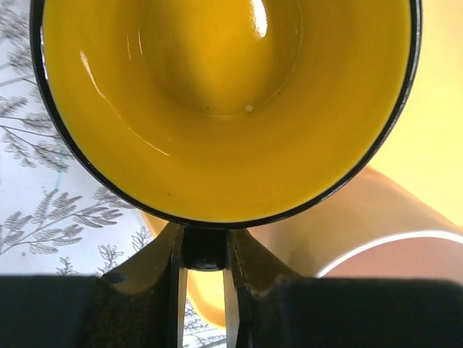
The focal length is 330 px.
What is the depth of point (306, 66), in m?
0.124
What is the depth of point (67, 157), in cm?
18.3
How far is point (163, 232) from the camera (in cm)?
11.1
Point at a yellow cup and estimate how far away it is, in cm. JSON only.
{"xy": [223, 95], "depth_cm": 14.7}
